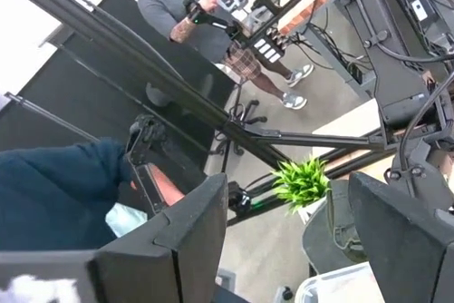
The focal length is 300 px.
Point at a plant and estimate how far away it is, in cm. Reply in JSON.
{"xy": [303, 180], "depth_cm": 60.9}
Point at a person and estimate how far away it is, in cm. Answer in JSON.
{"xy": [207, 39], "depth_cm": 196.2}
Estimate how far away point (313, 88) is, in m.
2.602
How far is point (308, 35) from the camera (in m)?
1.592
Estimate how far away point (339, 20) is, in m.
2.597
